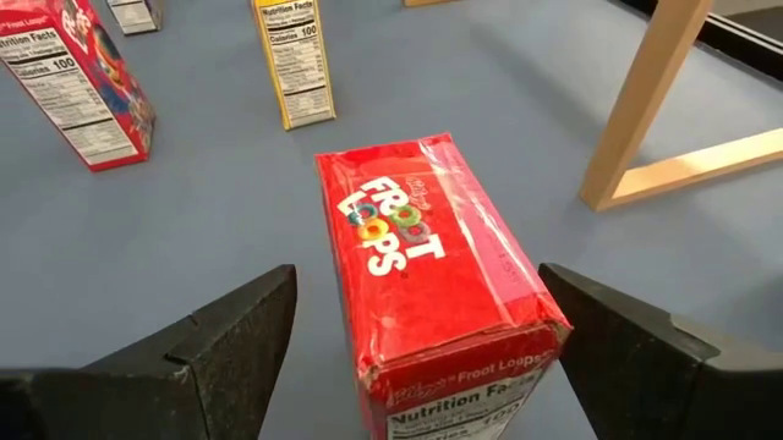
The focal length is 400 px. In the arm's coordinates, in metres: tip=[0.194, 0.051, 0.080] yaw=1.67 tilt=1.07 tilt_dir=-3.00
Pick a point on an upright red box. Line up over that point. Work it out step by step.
Upright red box: at (430, 269)
Where the gripper would land: (427, 286)
Error right in the image: about 0.000 m
Error up in the image: about -0.012 m, ignoring height (the point only appears above the landing spot because of the viewpoint)
Image right, in the arm's axes = (cos(yaw), sin(yaw)) = (cos(1.67), sin(1.67)) = (-0.099, 0.995)
Image up, in the arm's axes = (-sin(yaw), cos(yaw)) = (-0.995, -0.099)
Move = error right * image right + error up * image up = 0.000 * (-0.099, 0.995) + (-0.012) * (-0.995, -0.099) = (0.012, 0.001) m
Target = tip + move = (0.194, 0.051) + (0.012, 0.001) = (0.206, 0.052) m
Length of the move = sqrt(0.012^2 + 0.001^2) = 0.012 m
Lined up to begin with (within 0.02 m)? 0.012 < 0.02, so yes
